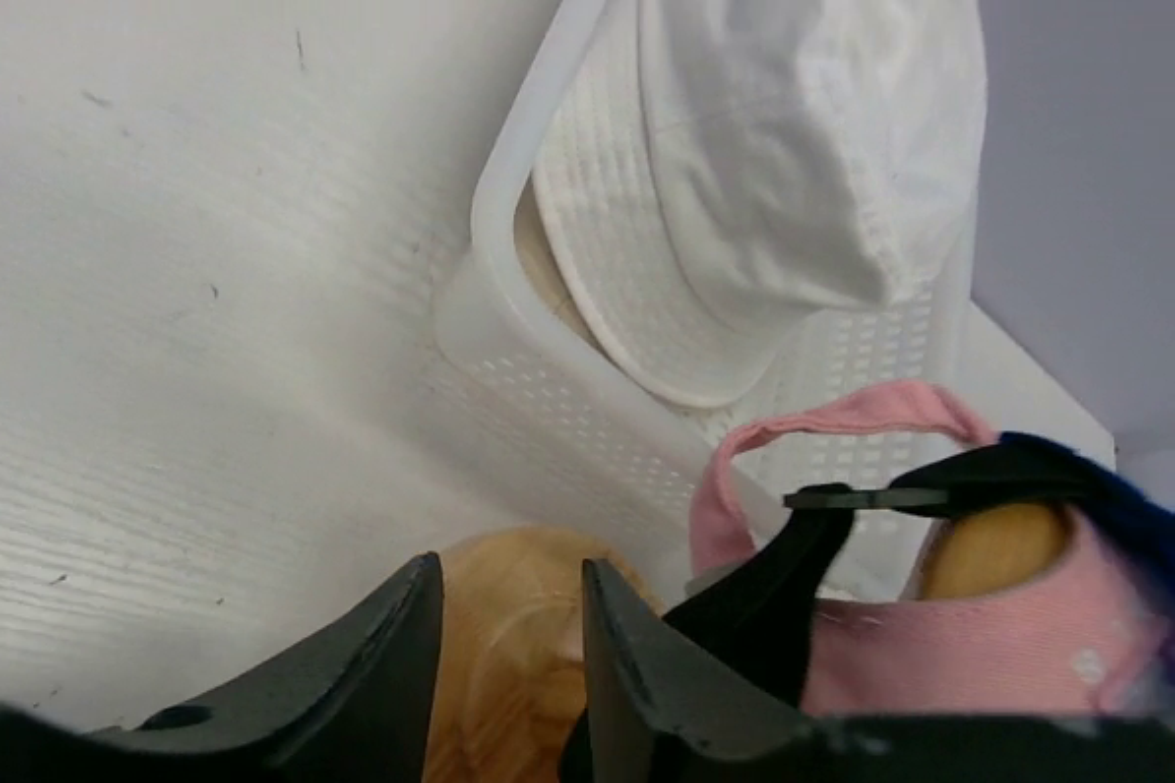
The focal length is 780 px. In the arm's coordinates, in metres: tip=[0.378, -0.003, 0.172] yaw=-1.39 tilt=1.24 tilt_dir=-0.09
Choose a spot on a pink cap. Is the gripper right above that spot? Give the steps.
Pink cap: pixel (961, 630)
Where the gripper would land: (260, 620)
Gap right in the picture ≈ 0.057 m
Gap up in the picture ≈ -0.011 m
Picture right, in the arm's axes = (cos(yaw), sin(yaw)) = (cos(-1.39), sin(-1.39)) = (0.180, -0.984)
Picture up, in the arm's axes = (-sin(yaw), cos(yaw)) = (0.984, 0.180)
Move = gap right · picture right + gap up · picture up = 0.057 · (0.180, -0.984) + (-0.011) · (0.984, 0.180) = (-0.001, -0.058) m
Goal = tip + move = (0.378, -0.003) + (-0.001, -0.058) = (0.377, -0.061) m
Distance to move = √((-0.001)² + (-0.058)²) = 0.058 m
Lined up (within 0.02 m)? 0.058 ≥ 0.02, so no
